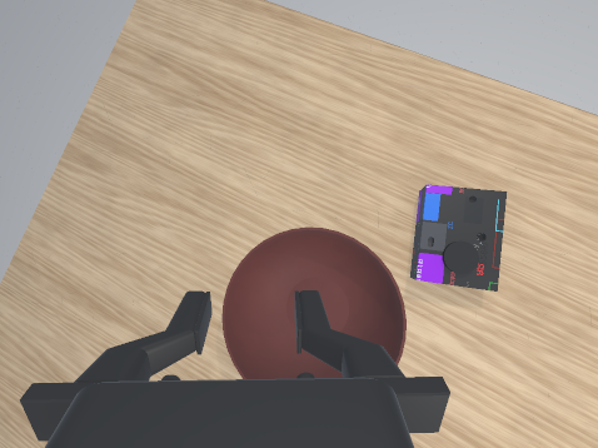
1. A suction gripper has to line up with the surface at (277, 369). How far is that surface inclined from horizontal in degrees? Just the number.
56
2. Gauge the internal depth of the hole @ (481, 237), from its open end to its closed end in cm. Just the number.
1.1
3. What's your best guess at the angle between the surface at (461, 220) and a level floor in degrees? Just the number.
0
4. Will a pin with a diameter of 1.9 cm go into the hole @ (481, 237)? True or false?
false
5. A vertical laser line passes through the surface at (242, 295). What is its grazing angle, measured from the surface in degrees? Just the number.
24
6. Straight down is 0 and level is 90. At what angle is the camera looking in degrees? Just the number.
10
